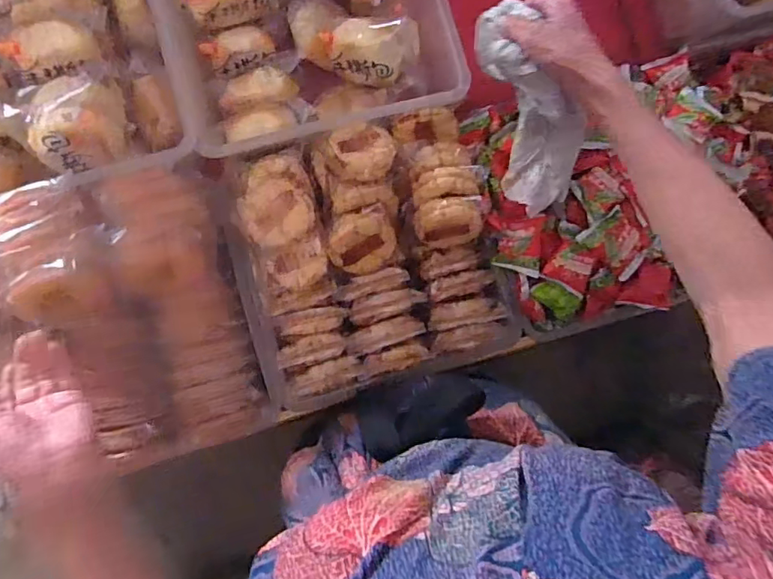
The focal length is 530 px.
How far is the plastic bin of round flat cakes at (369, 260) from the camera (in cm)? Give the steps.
Edges: (235, 272), (484, 197)
Physical span ≈ 29.4 cm
Apparent span = √((484 - 235)² + (272 - 197)²) = 260 px
Depth = focal length · physical span / apparent span = 530 · 29.4 / 260 = 59.9 cm
